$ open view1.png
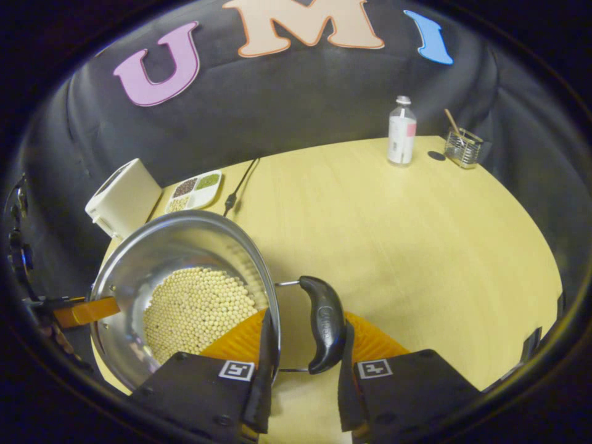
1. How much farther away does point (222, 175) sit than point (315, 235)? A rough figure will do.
~8 inches
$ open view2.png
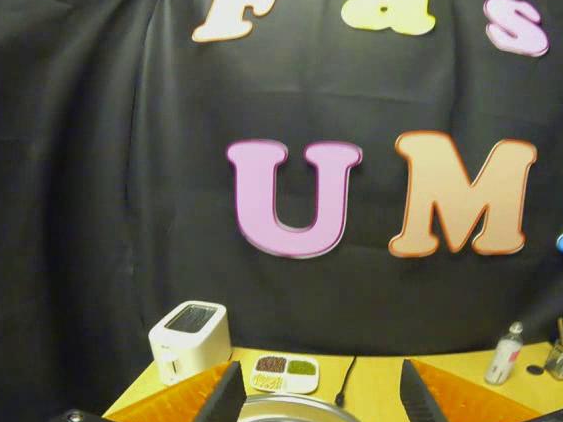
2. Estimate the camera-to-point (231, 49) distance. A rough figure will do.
~27 inches
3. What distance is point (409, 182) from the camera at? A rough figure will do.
~24 inches
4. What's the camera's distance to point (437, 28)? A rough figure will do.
~22 inches
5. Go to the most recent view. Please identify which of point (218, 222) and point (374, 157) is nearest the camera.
point (374, 157)
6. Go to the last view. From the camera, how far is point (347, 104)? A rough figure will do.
~25 inches
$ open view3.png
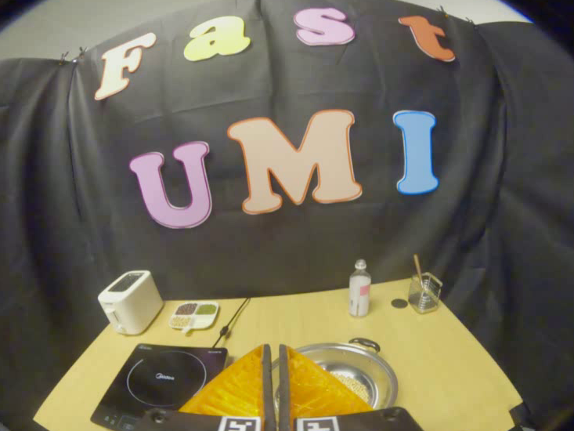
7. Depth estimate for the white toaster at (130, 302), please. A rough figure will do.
~23 inches
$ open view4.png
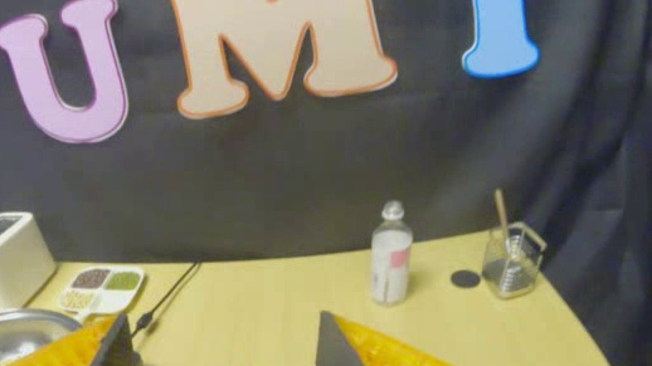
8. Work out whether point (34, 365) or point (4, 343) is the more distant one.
point (4, 343)
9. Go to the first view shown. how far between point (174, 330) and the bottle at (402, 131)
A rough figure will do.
~22 inches
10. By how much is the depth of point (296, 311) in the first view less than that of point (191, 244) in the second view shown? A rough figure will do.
21 inches
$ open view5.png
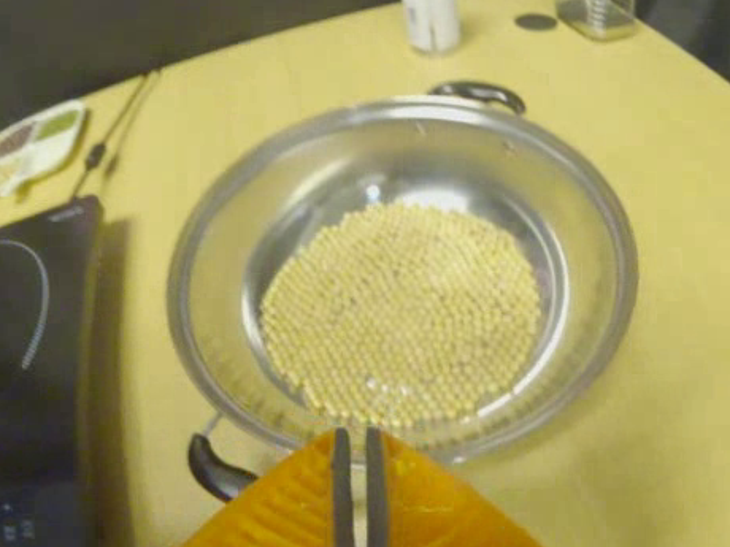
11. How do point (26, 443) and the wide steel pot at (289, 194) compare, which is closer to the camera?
point (26, 443)
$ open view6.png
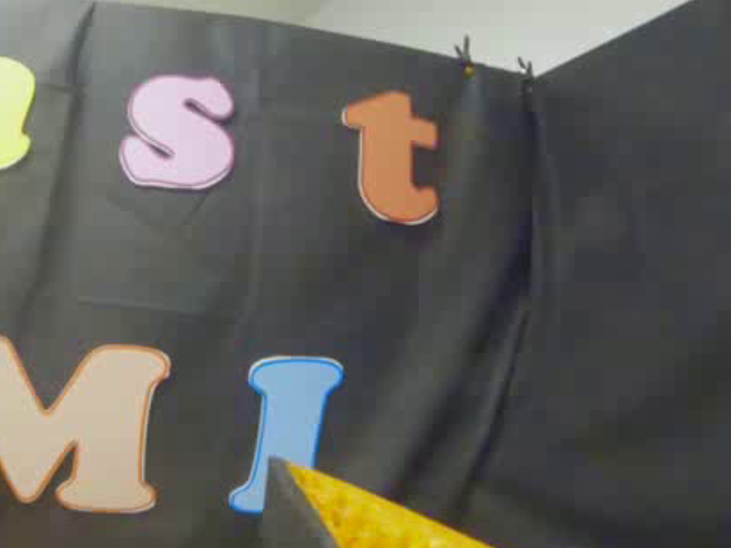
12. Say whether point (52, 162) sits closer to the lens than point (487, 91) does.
yes
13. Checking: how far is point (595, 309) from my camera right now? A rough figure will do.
~40 inches
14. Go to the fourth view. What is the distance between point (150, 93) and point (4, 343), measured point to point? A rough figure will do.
~21 inches
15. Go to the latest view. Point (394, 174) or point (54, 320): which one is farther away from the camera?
point (394, 174)
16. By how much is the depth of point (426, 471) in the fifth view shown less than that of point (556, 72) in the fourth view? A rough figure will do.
21 inches
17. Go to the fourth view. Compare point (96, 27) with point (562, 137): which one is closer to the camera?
point (96, 27)
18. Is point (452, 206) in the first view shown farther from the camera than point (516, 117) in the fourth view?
no
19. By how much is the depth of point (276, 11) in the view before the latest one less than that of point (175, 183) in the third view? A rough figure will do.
5 inches
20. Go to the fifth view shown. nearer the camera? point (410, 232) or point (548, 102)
point (410, 232)
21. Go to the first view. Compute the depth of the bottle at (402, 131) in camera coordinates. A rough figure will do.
~13 inches
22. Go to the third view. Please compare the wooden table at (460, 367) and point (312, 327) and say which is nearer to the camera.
the wooden table at (460, 367)
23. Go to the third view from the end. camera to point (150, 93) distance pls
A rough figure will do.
~24 inches
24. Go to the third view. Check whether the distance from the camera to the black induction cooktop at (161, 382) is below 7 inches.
no
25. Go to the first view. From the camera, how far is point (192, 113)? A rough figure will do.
~16 inches
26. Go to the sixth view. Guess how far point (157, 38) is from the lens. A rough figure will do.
~37 inches
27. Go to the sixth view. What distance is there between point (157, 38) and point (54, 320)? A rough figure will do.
~25 inches
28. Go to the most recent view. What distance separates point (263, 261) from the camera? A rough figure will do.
~36 inches
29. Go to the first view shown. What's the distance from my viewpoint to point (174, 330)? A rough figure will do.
~7 inches
